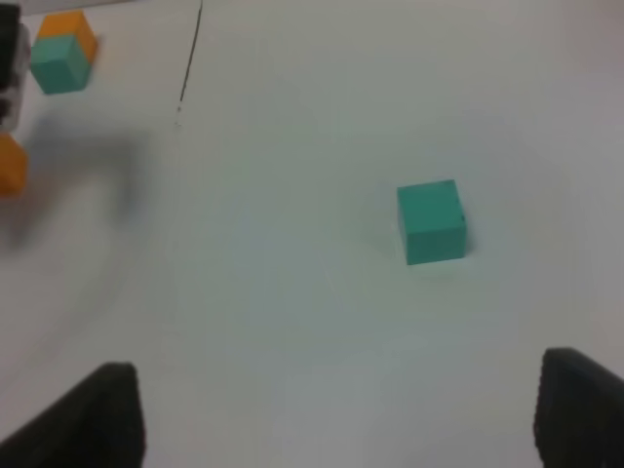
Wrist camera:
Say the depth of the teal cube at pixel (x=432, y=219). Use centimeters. It's about 39.6 cm away.
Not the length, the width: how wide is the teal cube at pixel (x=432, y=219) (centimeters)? Roughly 4.3 cm.
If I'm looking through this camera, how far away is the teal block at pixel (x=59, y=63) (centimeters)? Estimated at 56.7 cm.
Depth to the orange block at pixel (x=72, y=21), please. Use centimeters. Maybe 60.2 cm.
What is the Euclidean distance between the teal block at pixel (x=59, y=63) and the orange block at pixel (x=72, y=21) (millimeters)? I'd say 63 mm.
